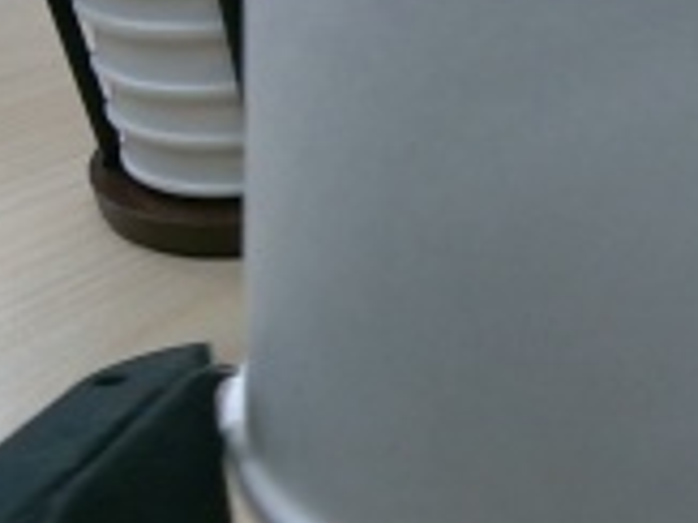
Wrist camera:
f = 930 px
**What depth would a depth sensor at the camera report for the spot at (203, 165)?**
approx. 27.2 cm

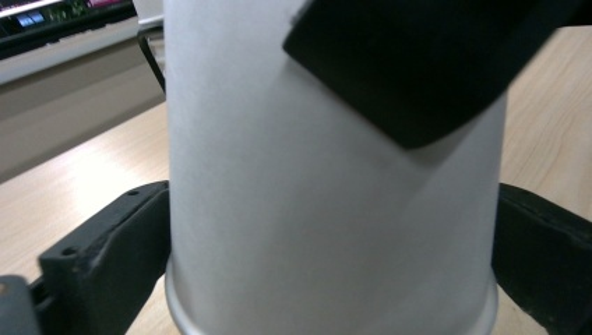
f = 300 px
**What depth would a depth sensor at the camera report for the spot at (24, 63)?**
approx. 114.3 cm

